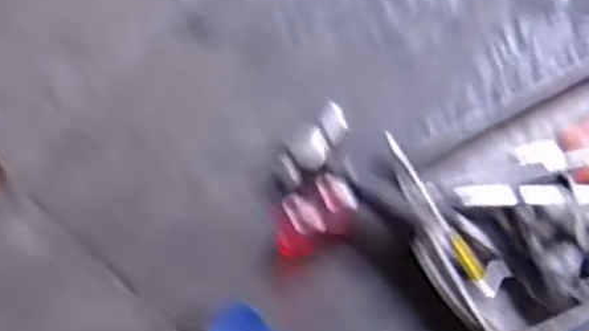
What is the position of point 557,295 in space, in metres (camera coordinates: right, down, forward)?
(0.284, 0.141, 0.924)

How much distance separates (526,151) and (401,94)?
157 mm

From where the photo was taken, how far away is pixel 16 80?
3.399ft

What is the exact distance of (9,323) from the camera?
936 mm

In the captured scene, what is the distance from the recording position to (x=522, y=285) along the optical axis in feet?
3.073

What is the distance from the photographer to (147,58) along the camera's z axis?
103.6cm

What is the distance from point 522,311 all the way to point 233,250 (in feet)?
1.068

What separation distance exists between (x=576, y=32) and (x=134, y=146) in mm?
538

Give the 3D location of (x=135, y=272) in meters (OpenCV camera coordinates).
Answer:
(-0.177, 0.119, 0.958)

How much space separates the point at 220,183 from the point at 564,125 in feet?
1.322

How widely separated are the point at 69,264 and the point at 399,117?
0.408 m

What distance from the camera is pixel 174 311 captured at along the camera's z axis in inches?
37.15

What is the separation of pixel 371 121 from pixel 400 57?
91 mm

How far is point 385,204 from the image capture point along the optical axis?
933 mm

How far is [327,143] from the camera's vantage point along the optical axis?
955 mm

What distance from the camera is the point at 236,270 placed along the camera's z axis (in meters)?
0.963

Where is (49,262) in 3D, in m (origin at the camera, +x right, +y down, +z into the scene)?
(-0.272, 0.108, 0.958)

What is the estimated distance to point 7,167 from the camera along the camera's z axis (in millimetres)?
1002
